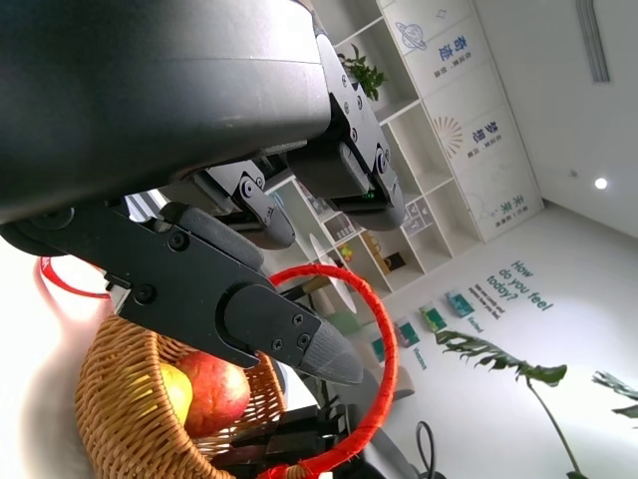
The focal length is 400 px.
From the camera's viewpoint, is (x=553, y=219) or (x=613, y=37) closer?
(x=613, y=37)

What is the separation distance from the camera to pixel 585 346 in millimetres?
2621

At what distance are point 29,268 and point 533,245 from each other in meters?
3.89

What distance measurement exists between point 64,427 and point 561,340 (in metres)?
3.13

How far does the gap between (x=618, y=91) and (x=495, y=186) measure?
1.42 m

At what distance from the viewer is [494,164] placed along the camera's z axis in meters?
3.68

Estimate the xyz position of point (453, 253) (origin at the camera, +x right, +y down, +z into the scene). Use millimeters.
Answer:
(1309, 146, 4028)

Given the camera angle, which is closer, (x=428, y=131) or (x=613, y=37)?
(x=613, y=37)

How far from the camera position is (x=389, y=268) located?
4.33m

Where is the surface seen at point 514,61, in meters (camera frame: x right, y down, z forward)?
(1.512, -1.418, 3.115)

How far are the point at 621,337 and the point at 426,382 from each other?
135.1 cm

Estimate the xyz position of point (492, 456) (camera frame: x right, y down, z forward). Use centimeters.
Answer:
(104.2, 134.3, 242.3)

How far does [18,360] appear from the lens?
0.27 meters

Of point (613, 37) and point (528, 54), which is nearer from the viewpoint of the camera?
point (613, 37)

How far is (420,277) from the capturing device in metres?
4.09

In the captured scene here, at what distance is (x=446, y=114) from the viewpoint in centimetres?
348.6

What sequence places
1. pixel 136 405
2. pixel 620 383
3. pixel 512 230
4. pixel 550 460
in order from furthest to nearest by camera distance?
pixel 512 230 > pixel 550 460 > pixel 620 383 > pixel 136 405

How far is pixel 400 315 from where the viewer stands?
12.552ft

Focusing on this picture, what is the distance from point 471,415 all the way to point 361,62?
3004 millimetres

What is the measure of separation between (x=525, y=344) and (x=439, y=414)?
0.81 meters

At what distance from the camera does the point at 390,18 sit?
125.41 inches

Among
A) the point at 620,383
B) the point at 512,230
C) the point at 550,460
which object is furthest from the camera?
the point at 512,230

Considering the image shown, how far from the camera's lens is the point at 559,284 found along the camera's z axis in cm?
309.6
